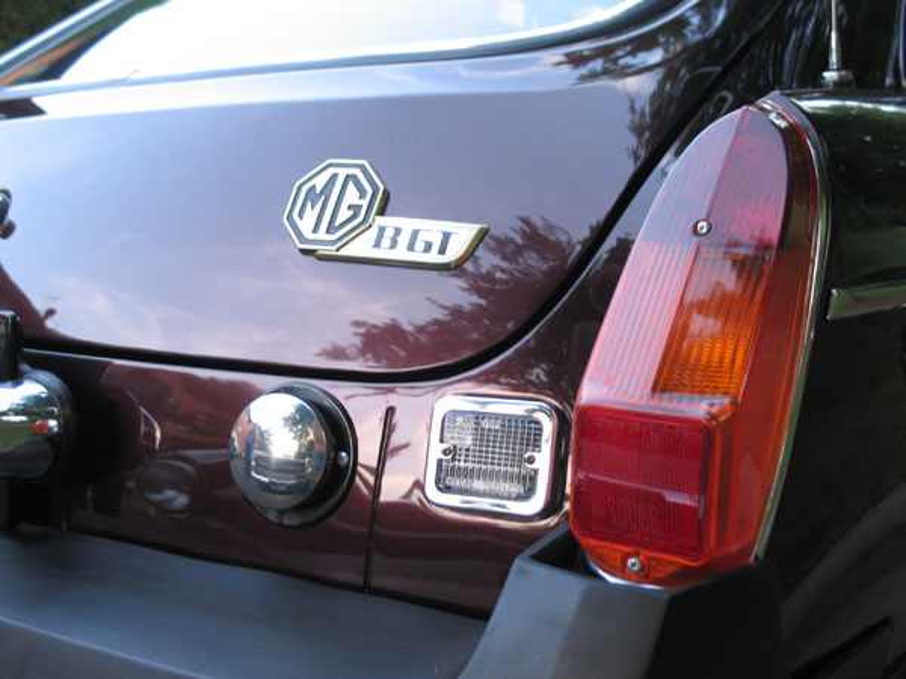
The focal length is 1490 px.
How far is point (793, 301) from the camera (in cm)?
73.9
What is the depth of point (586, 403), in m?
0.75
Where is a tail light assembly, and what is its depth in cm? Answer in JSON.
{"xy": [702, 355], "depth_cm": 73.7}
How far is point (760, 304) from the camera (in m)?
0.74
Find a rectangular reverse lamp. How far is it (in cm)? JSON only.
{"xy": [491, 454], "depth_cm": 84.3}
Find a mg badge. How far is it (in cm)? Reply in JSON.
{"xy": [363, 225], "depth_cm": 89.6}
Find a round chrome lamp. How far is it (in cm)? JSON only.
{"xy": [293, 454], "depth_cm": 86.7}
